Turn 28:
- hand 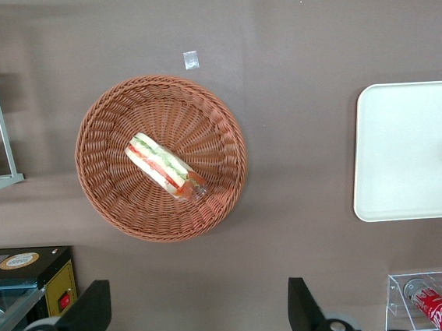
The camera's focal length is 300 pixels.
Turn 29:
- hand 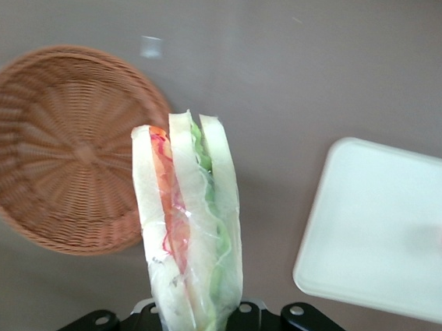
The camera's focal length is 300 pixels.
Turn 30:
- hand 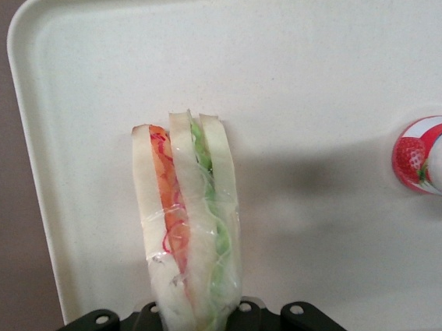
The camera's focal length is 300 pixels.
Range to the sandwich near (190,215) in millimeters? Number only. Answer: 138
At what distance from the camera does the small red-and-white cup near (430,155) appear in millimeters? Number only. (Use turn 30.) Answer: 161
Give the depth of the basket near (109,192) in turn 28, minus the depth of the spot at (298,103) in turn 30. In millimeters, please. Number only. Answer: 370
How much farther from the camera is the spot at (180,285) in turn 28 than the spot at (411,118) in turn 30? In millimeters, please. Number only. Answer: 430
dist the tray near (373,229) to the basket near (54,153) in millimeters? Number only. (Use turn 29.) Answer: 521
